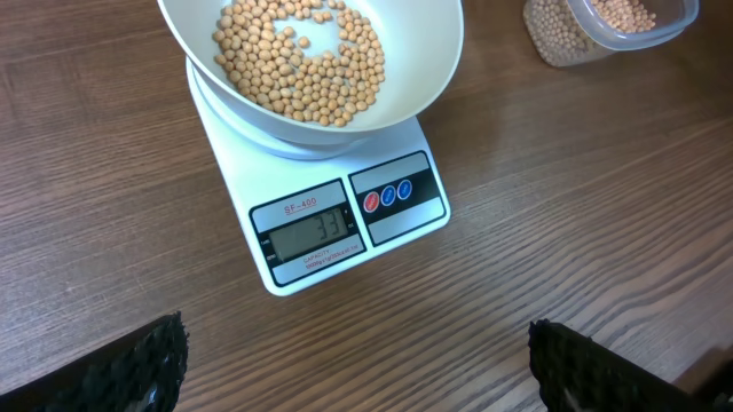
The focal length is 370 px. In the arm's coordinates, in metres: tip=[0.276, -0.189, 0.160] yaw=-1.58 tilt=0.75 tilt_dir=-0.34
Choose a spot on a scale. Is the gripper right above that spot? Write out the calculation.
Scale: at (335, 201)
Where the gripper would land: (292, 312)
Offset right in the picture ≈ 0.022 m
Offset up in the picture ≈ 0.076 m
Picture right, in the arm's axes = (cos(yaw), sin(yaw)) = (cos(-1.58), sin(-1.58)) = (-0.009, -1.000)
Picture up, in the arm's axes = (-sin(yaw), cos(yaw)) = (1.000, -0.009)
Move = offset right × picture right + offset up × picture up = 0.022 × (-0.009, -1.000) + 0.076 × (1.000, -0.009) = (0.076, -0.023) m
Target = tip + move = (0.276, -0.189) + (0.076, -0.023) = (0.352, -0.212) m
Length of the move = √(0.076² + (-0.023)²) = 0.079 m
Lined up (within 0.02 m)? 0.079 ≥ 0.02, so no
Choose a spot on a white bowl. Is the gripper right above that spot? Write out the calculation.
White bowl: at (418, 24)
Where the gripper would land: (292, 312)
Offset right in the picture ≈ 0.065 m
Offset up in the picture ≈ 0.191 m
Picture right, in the arm's axes = (cos(yaw), sin(yaw)) = (cos(-1.58), sin(-1.58)) = (-0.009, -1.000)
Picture up, in the arm's axes = (-sin(yaw), cos(yaw)) = (1.000, -0.009)
Move = offset right × picture right + offset up × picture up = 0.065 × (-0.009, -1.000) + 0.191 × (1.000, -0.009) = (0.190, -0.067) m
Target = tip + move = (0.276, -0.189) + (0.190, -0.067) = (0.466, -0.256) m
Length of the move = √(0.190² + (-0.067)²) = 0.201 m
Lined up (within 0.02 m)? 0.201 ≥ 0.02, so no
